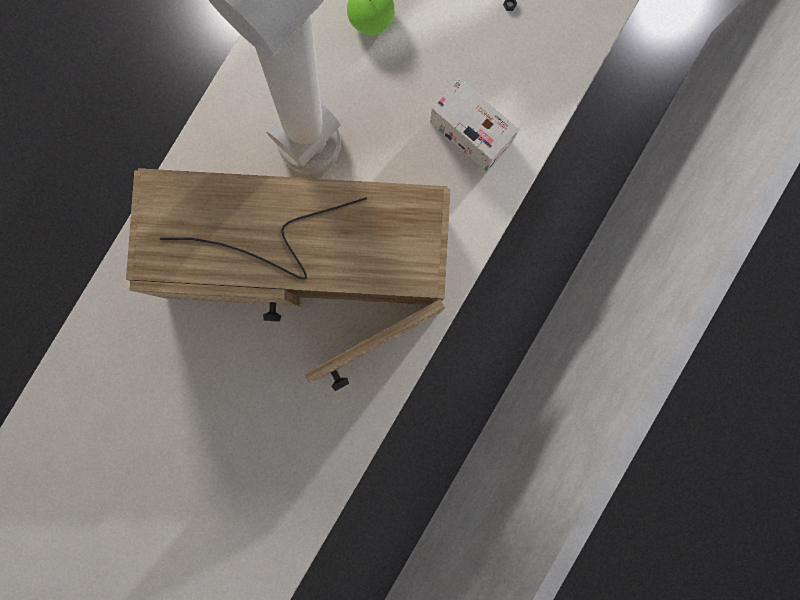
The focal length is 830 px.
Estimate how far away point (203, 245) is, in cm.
114.9
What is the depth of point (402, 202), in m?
1.152
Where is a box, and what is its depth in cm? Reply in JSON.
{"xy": [473, 124], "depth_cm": 127.0}
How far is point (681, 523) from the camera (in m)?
2.037
